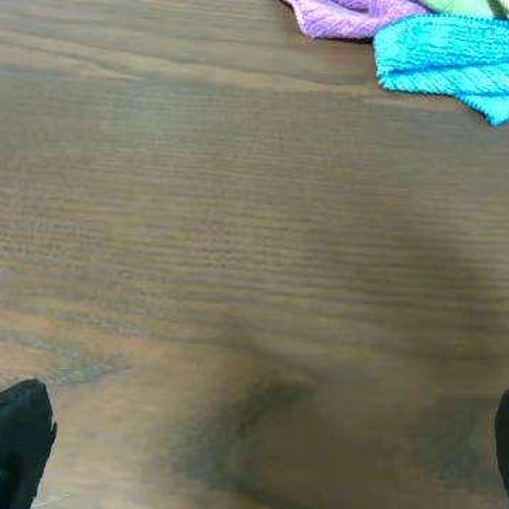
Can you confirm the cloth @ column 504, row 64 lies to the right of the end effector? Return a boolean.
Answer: true
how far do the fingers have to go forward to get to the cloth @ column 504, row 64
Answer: Around 232 millimetres to go.
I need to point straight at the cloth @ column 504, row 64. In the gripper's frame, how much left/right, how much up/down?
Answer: Go 143 millimetres to the right and 60 millimetres up.
